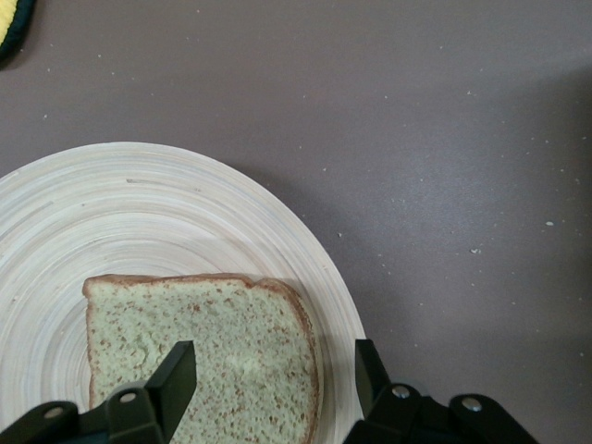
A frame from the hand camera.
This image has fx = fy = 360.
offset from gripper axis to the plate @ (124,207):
Left: 99 mm, up: 62 mm.
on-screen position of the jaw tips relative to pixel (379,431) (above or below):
Above.
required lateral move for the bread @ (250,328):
Left.
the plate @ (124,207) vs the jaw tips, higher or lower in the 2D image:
Higher.
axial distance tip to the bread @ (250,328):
29 mm.
